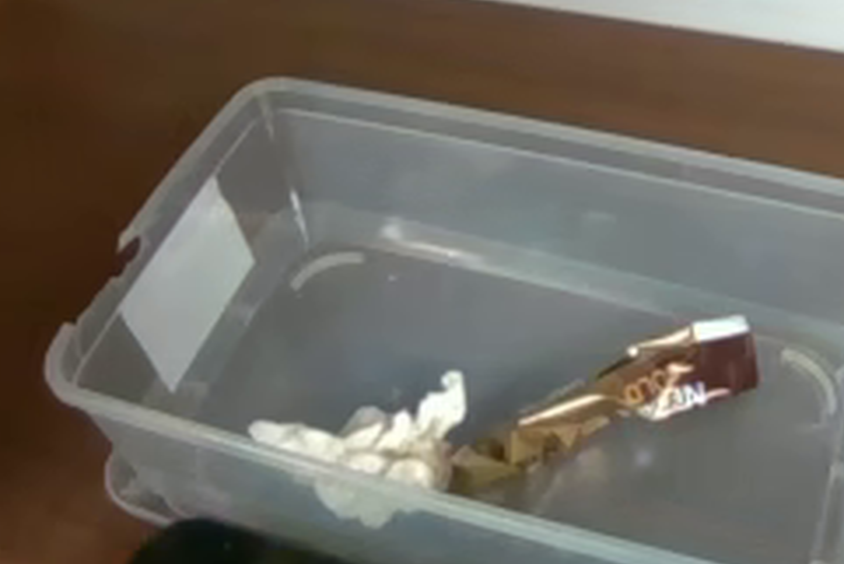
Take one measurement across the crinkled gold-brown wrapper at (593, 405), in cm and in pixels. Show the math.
True size: about 14.5 cm
Edge pixels: (445, 465), (753, 341)
Size in the image = sqrt((753 - 445)^2 + (465 - 341)^2) = 332 px
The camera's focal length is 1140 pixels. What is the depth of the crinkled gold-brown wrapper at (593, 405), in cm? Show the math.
Distance from the camera = focal length * true size / size in the image = 1140 * 14.5 / 332 = 49.8 cm
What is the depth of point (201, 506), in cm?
46.1
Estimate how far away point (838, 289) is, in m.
0.51
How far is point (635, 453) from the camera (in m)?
0.51
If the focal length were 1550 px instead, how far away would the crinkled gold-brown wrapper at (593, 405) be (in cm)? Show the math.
Distance from the camera = focal length * true size / size in the image = 1550 * 14.5 / 332 = 67.7 cm
